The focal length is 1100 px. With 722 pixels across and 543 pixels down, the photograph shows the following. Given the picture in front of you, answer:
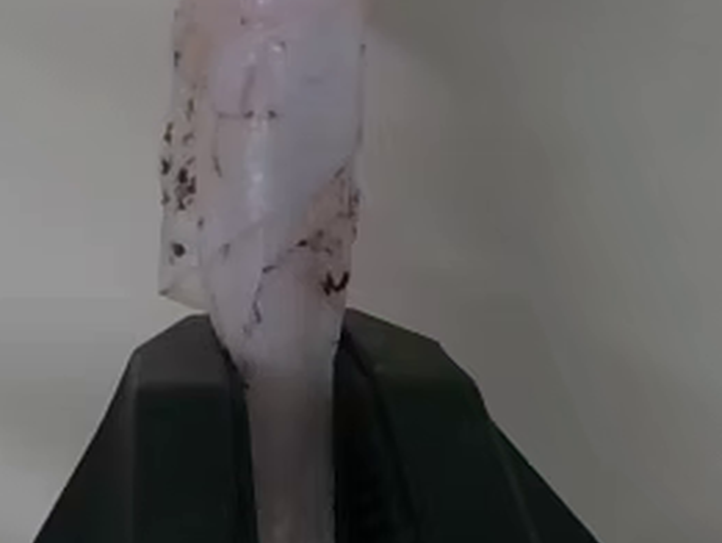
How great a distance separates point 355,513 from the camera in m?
0.08

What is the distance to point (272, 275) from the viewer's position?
0.272ft

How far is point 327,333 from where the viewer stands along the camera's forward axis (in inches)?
3.38

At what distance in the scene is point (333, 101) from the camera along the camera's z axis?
0.08m

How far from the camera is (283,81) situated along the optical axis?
81 mm

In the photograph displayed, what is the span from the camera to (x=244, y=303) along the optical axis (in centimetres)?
8.3

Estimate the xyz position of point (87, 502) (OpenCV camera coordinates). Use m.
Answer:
(-0.018, 0.015, 0.069)

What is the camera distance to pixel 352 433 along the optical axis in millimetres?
83

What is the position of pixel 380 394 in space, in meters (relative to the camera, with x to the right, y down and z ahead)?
(0.001, 0.009, 0.080)

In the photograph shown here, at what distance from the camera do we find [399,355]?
0.280ft

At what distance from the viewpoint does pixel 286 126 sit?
0.266 feet
